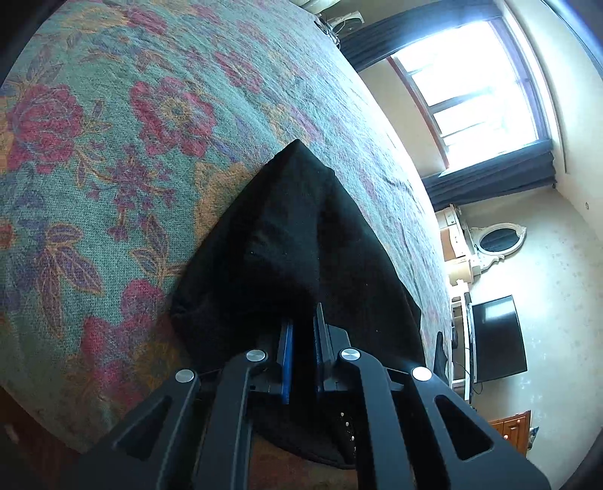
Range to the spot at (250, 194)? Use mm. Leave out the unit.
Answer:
147
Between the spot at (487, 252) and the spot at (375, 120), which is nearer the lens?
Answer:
spot at (375, 120)
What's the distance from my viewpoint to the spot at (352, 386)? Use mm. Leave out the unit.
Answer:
65
